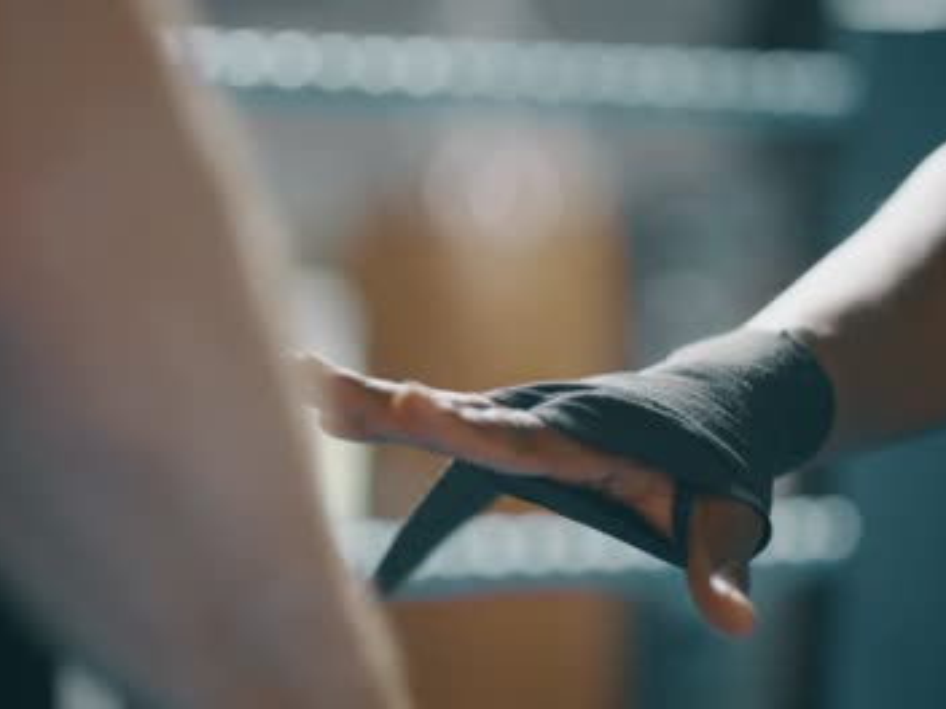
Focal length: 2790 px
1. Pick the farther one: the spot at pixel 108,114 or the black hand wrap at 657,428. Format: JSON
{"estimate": "black hand wrap at 657,428"}
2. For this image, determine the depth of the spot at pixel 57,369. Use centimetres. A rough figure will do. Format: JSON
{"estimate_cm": 85}
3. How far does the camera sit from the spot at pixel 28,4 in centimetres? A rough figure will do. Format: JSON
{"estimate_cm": 84}
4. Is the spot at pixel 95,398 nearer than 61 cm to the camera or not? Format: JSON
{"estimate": false}
